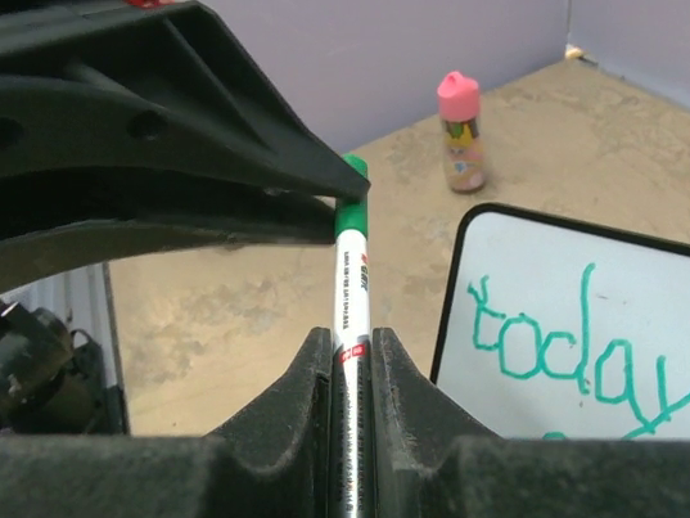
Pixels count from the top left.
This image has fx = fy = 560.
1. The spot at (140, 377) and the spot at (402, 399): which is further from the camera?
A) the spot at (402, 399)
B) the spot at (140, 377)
B)
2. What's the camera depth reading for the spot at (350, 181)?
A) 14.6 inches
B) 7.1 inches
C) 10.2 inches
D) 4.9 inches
B)
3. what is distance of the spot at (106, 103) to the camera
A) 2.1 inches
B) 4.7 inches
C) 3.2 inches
B)
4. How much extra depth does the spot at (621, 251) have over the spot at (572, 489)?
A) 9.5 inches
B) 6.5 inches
A)
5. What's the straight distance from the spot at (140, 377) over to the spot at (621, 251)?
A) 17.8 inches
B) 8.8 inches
A)
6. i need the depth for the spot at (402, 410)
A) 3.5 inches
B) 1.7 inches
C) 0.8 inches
A)
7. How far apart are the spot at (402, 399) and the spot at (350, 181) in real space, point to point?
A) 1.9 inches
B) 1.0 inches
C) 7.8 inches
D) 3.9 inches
D)
